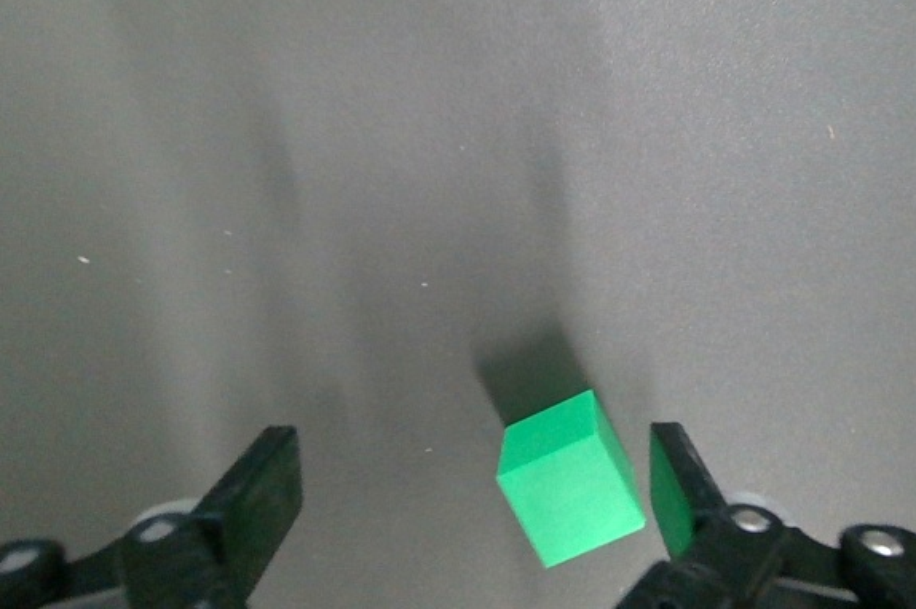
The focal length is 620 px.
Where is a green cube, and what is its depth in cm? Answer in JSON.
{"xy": [565, 477], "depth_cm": 18.9}
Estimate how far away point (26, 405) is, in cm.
23.1
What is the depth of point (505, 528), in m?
0.228
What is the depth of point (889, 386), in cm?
21.2
